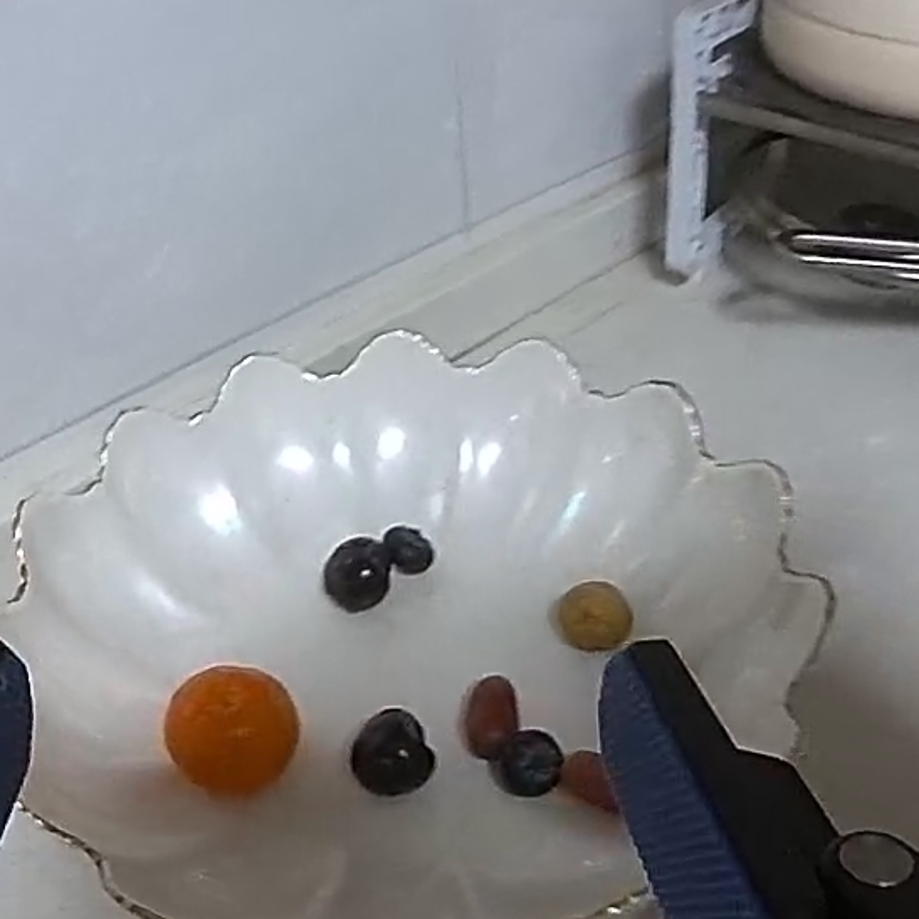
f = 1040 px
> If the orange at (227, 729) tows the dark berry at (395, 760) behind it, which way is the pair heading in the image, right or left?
Left.
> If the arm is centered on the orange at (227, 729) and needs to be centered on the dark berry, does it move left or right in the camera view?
Right.
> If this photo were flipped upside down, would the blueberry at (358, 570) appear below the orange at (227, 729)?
Yes.
